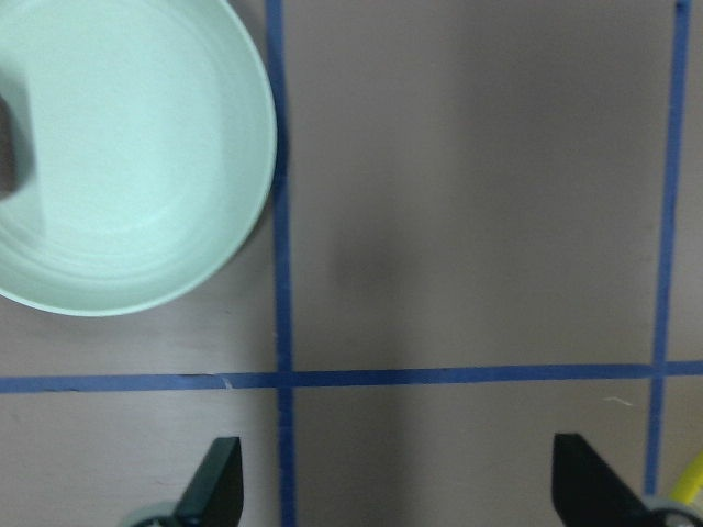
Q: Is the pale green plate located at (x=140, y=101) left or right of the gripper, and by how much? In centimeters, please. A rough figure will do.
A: left by 13cm
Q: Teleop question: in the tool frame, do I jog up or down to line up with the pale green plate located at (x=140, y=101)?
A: up
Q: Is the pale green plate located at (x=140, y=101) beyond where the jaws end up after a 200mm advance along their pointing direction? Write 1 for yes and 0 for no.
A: 0
